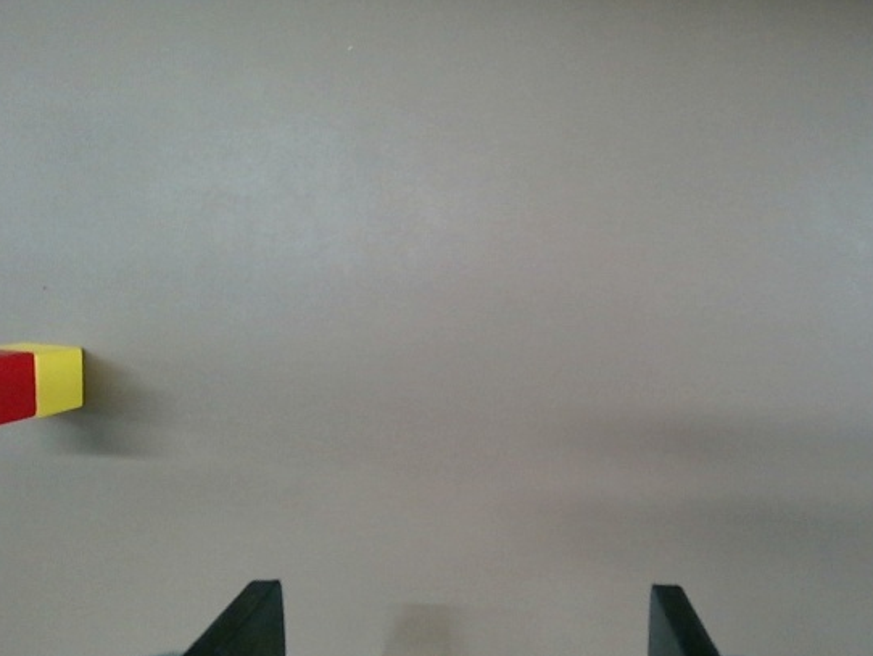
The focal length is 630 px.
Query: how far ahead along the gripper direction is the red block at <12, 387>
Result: I'd say 0.285 m.
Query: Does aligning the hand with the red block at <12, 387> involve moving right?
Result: no
